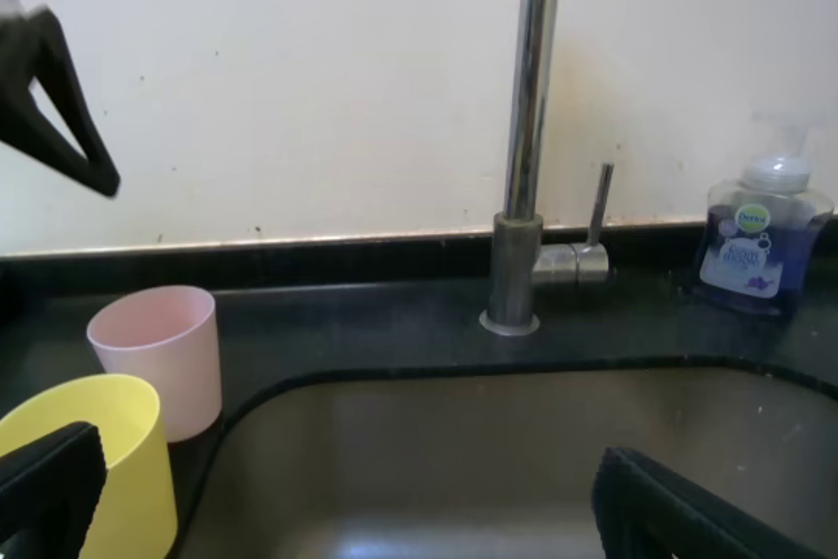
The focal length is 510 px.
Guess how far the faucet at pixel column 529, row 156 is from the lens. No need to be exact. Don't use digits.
thirty-seven centimetres
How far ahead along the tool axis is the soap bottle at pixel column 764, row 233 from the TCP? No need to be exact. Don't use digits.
twenty-eight centimetres
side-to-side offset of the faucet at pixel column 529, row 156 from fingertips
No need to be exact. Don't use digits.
eleven centimetres right
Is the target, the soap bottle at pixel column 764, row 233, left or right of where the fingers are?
right
